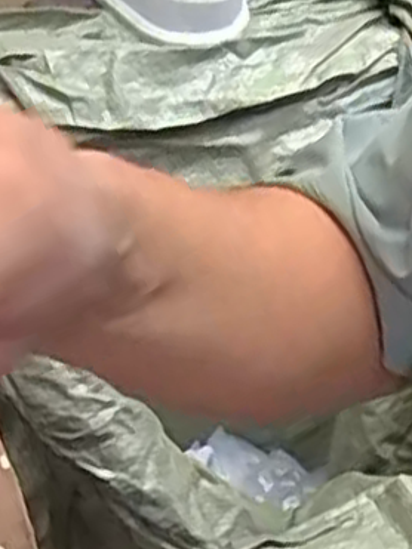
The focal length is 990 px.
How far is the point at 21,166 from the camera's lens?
0.558 feet

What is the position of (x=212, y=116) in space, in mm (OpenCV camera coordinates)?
(4, -102, 633)

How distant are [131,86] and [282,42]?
0.381ft

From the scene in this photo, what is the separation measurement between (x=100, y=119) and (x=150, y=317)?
13.94 inches

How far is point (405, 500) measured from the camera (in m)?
0.66

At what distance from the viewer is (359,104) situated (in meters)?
0.67

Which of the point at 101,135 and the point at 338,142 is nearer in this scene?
the point at 338,142

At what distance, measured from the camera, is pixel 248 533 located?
0.66 metres

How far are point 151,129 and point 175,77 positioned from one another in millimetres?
36

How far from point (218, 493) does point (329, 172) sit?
34.3 cm

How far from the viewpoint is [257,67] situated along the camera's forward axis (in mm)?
641

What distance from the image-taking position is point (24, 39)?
619 mm

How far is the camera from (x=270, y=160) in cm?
66.3

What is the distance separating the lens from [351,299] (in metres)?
0.37

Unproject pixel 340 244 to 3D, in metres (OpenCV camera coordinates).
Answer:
(0.050, -0.011, 0.369)

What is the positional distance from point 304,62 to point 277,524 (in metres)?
0.31

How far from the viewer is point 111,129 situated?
24.07 inches

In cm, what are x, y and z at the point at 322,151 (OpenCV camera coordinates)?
(4.5, -4.8, 38.1)

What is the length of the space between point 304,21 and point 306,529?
0.34 meters

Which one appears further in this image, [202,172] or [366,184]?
[202,172]
